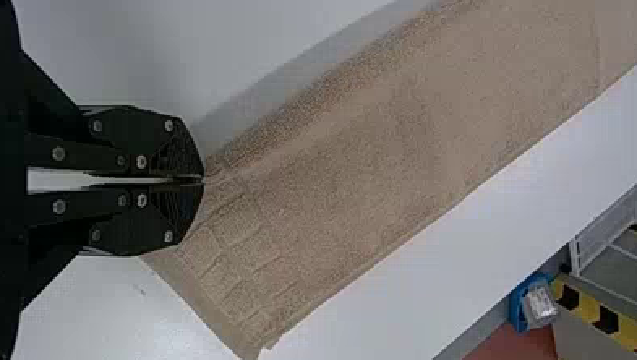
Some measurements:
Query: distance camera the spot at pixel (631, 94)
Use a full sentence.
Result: The spot at pixel (631, 94) sits 399 mm from the camera.
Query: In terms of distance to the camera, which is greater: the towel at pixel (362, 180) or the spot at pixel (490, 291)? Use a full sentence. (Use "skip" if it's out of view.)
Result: Ranking the towel at pixel (362, 180) and the spot at pixel (490, 291) by depth, the farther comes out as the spot at pixel (490, 291).
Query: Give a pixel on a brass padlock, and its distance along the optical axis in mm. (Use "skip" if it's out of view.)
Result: skip
